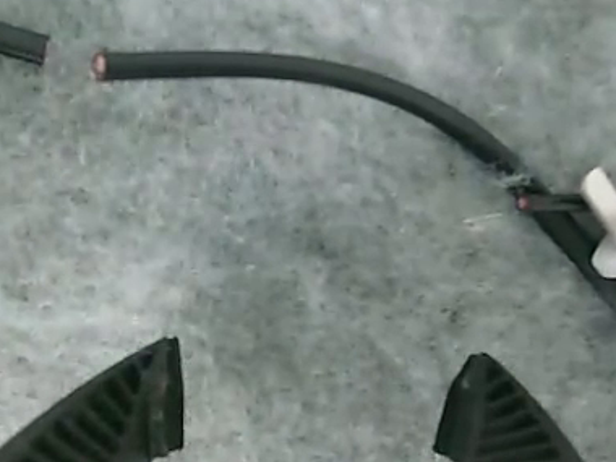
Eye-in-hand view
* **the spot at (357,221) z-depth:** 14 cm
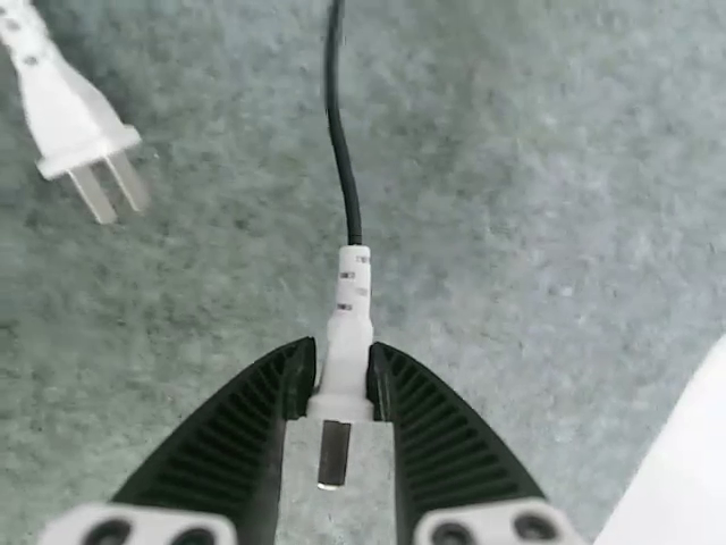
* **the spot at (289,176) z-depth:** 17 cm
